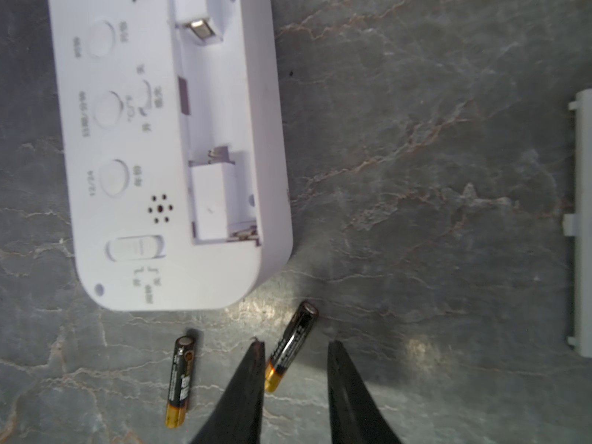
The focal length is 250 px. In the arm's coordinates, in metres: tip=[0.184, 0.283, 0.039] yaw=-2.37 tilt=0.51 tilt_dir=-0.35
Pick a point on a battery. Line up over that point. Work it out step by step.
Battery: pixel (300, 326)
Where the gripper would land: (306, 331)
Offset right in the image ~ -0.003 m
Offset up in the image ~ 0.003 m
Image right, in the arm's axes = (cos(yaw), sin(yaw)) = (cos(-2.37), sin(-2.37)) = (-0.717, -0.697)
Image up, in the arm's axes = (-sin(yaw), cos(yaw)) = (0.697, -0.717)
Move = offset right * image right + offset up * image up = -0.003 * (-0.717, -0.697) + 0.003 * (0.697, -0.717) = (0.004, 0.000) m
New position = tip + move = (0.184, 0.283) + (0.004, 0.000) = (0.188, 0.283) m
Distance to move = sqrt(0.004**2 + 0.000**2) = 0.004 m
Already lined up (within 0.02 m)? 0.004 < 0.02, so yes
